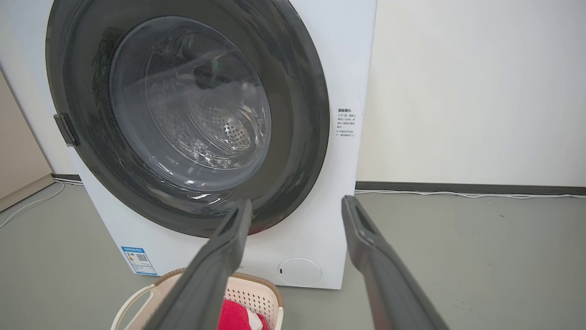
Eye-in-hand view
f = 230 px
depth of pixel (x=284, y=142)
[centimeters]
=> Its depth is about 36.0 cm.
Please estimate how far pixel (x=188, y=116) lies from pixel (x=61, y=275). [centimeters]
=> Approximately 74.3 cm.
For the log: distance between pixel (x=219, y=48) and pixel (x=265, y=79) in centimeters?
=> Approximately 9.2 cm.
Estimate how far pixel (x=284, y=142) lies from pixel (x=434, y=123) in the physical scene. [centimeters]
=> About 64.1 cm apart.
As seen in the photo, which lies farther from the camera: pixel (x=58, y=72) or pixel (x=61, y=275)?
=> Pixel (x=61, y=275).
Of the two, pixel (x=434, y=123) and pixel (x=265, y=79), which is closest to the camera?
=> Pixel (x=265, y=79) is nearer the lens.
